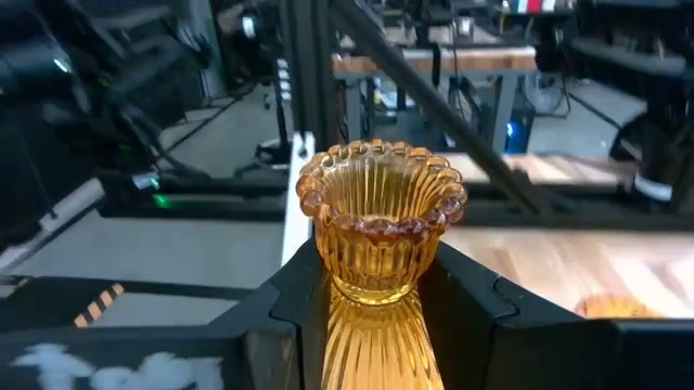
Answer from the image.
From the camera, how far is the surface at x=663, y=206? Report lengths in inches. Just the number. 13.8
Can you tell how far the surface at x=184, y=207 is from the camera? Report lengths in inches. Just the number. 16.6
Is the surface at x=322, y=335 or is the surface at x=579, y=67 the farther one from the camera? surface at x=579, y=67
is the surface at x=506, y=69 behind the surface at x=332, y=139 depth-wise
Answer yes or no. yes
